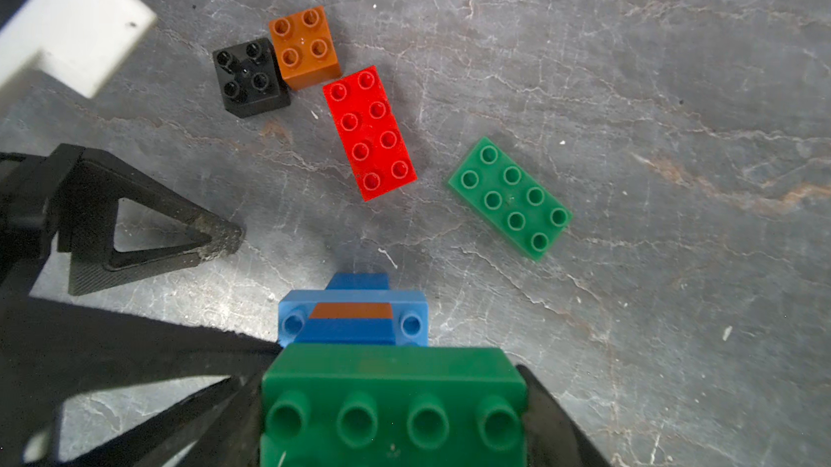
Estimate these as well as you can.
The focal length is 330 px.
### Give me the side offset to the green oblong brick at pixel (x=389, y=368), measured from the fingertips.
1 mm to the left

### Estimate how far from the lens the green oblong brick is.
about 84 mm

